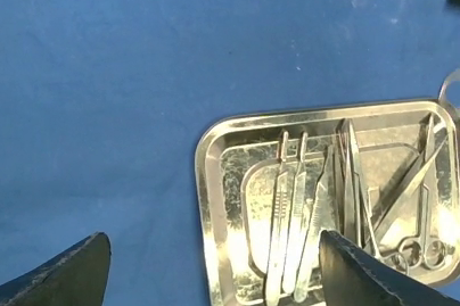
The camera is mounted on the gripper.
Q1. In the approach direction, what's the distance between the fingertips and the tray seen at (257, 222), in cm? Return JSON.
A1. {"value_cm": 11.3}

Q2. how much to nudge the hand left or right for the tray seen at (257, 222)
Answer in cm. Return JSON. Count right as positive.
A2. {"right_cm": 2.3}

